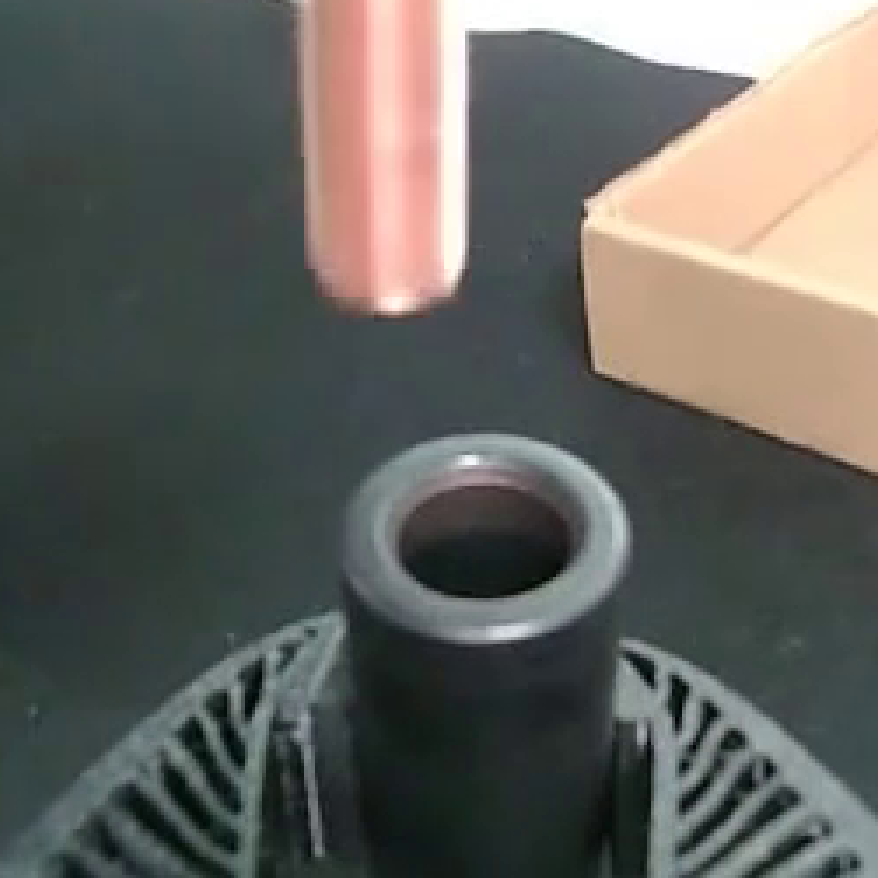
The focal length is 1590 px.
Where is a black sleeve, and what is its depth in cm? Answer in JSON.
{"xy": [477, 823], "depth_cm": 11.4}
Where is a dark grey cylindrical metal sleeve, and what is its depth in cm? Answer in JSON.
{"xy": [477, 736], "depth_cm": 10.7}
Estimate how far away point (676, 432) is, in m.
0.347
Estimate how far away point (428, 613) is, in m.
0.103
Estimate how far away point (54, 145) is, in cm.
50.3
